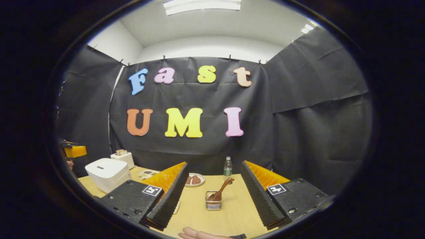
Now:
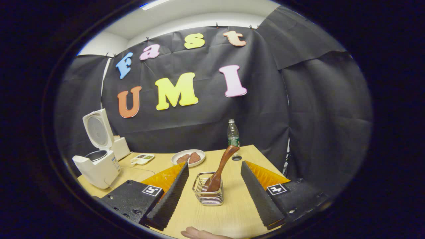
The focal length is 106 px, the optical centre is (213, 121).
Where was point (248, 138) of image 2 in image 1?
[238, 169]
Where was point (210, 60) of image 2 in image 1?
[217, 98]
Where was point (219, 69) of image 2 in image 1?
[224, 110]
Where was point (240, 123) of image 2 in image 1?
[234, 157]
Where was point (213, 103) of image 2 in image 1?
[214, 139]
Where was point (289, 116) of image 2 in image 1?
[274, 152]
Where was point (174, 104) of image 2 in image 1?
[181, 134]
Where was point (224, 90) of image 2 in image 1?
[225, 130]
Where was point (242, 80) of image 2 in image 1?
[241, 122]
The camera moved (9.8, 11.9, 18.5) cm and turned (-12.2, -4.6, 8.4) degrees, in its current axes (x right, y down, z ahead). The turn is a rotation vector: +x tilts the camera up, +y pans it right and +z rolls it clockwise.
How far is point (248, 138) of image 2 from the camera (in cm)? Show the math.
In image 1: (238, 169)
Lens distortion: too large to triangulate
Depth ≈ 79.4 cm
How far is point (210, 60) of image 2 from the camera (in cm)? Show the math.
In image 1: (217, 98)
Lens distortion: too large to triangulate
Depth ≈ 76.8 cm
